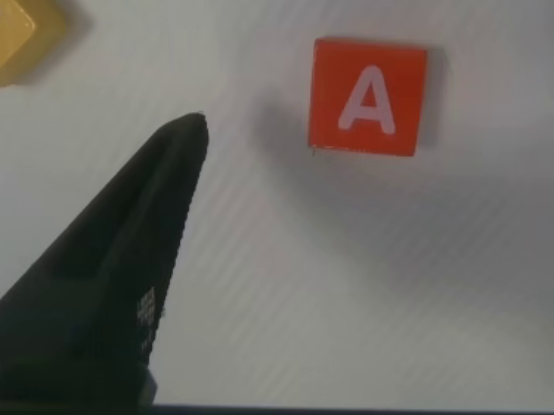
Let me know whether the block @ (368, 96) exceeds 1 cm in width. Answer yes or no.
Yes
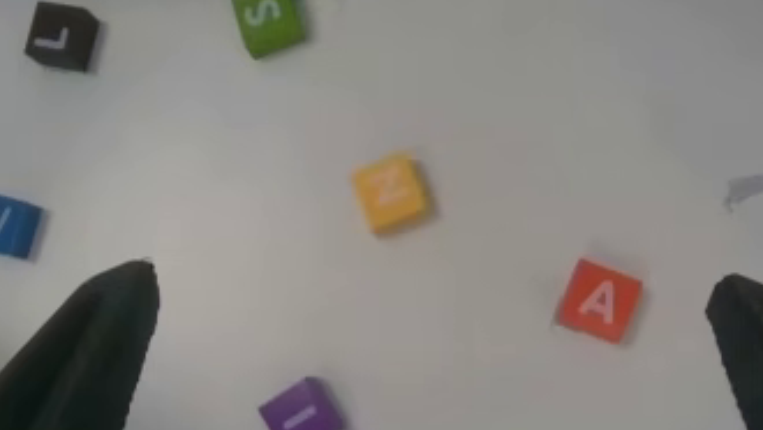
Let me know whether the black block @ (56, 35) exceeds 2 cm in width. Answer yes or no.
Yes
